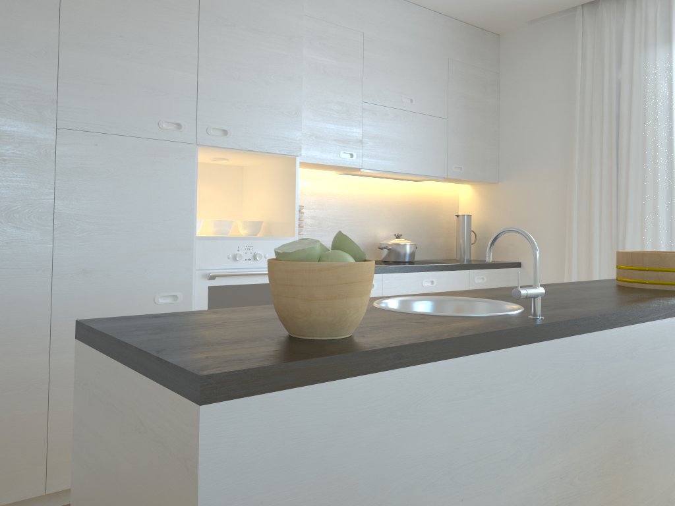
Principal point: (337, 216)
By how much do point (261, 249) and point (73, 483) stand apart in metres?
1.78

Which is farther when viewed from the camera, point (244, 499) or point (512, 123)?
point (512, 123)

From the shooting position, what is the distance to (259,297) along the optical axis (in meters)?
2.94

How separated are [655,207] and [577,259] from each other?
61cm

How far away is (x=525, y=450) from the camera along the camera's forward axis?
1238 mm

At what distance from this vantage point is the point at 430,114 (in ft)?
13.2

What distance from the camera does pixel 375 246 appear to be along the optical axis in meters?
4.21

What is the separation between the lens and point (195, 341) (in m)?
1.02

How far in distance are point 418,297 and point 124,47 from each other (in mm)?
1689

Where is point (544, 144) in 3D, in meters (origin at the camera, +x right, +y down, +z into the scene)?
(1.49, -0.52, 4.20)

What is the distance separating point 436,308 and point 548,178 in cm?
274

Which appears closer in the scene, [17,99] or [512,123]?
[17,99]

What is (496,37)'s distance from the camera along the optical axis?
178 inches

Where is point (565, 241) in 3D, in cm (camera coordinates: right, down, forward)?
(159, 18, 405)

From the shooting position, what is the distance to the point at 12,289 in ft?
7.32

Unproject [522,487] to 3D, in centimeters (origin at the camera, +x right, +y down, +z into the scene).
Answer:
(39, 57, 123)

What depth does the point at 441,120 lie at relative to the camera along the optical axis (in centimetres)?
410

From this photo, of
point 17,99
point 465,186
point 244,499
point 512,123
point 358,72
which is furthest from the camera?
point 465,186

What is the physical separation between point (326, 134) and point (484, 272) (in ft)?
4.99

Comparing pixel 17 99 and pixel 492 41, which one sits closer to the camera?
pixel 17 99

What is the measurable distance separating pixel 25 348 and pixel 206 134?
118cm

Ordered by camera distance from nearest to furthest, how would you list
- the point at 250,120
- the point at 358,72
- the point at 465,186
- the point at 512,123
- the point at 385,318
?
the point at 385,318, the point at 250,120, the point at 358,72, the point at 512,123, the point at 465,186

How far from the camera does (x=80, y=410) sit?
1.19 meters
